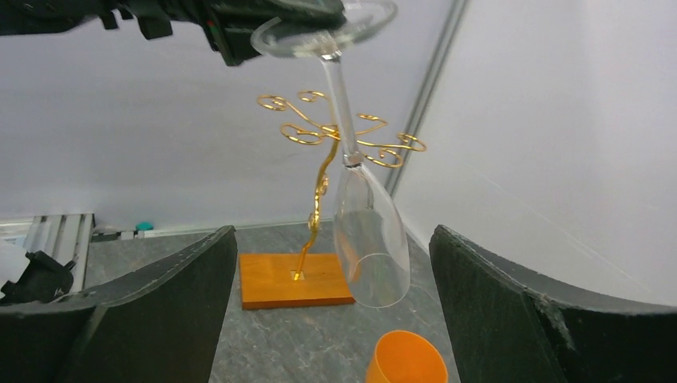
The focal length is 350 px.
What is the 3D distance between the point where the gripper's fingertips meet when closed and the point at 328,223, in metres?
0.717

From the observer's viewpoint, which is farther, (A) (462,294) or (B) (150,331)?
(A) (462,294)

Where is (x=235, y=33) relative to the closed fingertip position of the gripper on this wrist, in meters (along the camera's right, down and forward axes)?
(-0.058, -0.111, 0.054)

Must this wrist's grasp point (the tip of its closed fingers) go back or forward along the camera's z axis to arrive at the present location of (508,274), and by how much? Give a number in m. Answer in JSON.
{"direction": "back", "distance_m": 0.060}

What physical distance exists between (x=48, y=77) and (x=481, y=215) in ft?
2.738

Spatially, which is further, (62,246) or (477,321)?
(62,246)

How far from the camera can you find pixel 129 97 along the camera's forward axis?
0.600 meters

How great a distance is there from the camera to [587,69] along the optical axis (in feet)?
1.888

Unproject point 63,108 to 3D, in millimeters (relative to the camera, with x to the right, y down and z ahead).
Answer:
(-453, -139, 567)

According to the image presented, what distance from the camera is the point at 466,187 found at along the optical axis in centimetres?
79.1

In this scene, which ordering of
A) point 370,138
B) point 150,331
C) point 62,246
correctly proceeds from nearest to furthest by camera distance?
1. point 150,331
2. point 62,246
3. point 370,138

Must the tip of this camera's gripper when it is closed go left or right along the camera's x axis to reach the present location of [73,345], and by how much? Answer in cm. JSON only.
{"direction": "left", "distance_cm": 4.2}

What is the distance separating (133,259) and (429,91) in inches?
29.32

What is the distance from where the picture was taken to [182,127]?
26.31 inches

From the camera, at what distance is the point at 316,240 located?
0.794 meters

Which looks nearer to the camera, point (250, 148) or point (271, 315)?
point (271, 315)

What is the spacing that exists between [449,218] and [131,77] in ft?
2.369

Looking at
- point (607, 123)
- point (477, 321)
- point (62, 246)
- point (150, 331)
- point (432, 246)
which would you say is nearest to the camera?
point (150, 331)

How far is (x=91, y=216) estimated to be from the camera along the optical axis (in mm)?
681

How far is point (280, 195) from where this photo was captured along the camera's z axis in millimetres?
864

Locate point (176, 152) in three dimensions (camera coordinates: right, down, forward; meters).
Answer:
(-0.322, -0.082, 0.688)

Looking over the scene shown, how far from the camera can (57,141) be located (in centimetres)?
58.9

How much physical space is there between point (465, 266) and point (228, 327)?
528 mm

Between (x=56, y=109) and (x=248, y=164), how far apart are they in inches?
13.68

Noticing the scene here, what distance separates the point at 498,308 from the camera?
0.283 ft

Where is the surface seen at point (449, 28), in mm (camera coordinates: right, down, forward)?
(257, -374, 780)

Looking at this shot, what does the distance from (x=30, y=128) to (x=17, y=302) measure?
0.351m
